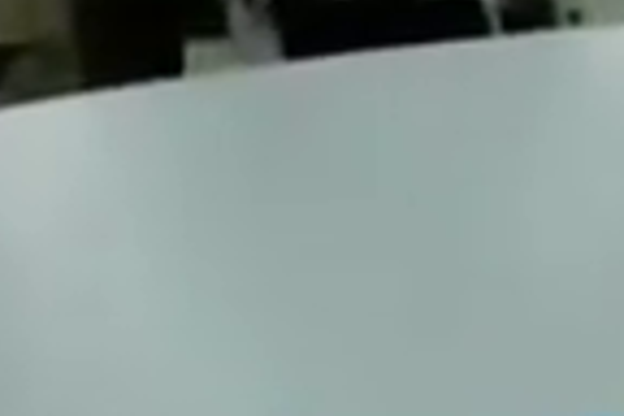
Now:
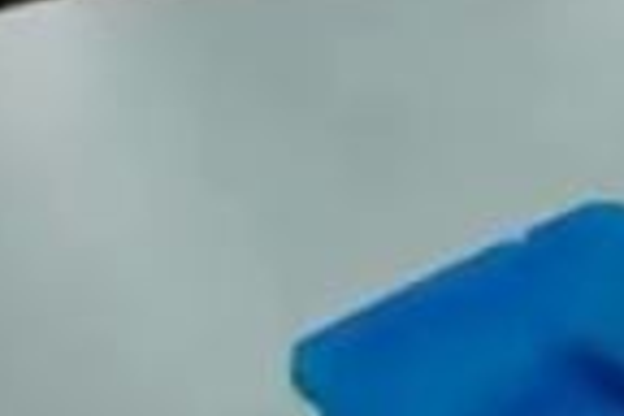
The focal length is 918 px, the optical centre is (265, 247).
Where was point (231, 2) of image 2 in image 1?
[237, 114]
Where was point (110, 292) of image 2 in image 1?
out of view
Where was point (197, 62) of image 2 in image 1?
[201, 191]
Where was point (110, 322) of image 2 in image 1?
out of view
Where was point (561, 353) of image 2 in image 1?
out of view
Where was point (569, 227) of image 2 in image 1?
out of view
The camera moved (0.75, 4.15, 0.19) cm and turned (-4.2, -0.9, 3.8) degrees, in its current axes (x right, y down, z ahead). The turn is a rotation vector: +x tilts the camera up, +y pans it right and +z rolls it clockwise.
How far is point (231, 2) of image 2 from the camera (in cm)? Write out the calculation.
Same point in image 1: (237, 114)
Lens distortion: too large to triangulate
Estimated depth ≈ 67.2 cm
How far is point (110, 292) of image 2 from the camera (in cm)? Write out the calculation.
Same point in image 1: out of view, so can't triangulate
Estimated depth ≈ 34.1 cm
